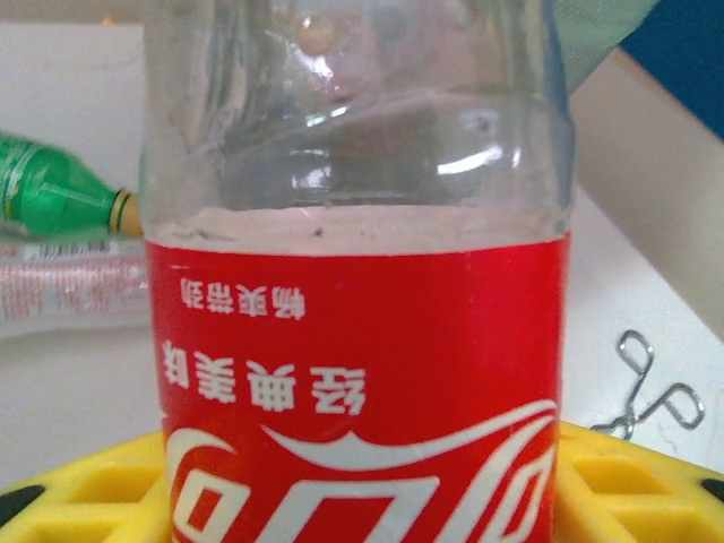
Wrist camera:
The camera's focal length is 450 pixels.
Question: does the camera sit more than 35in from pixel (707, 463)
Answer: No.

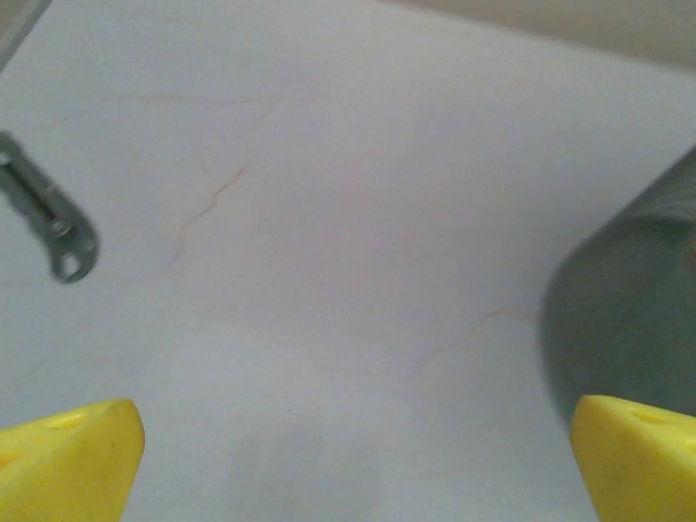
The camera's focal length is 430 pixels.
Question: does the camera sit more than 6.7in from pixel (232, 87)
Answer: Yes.

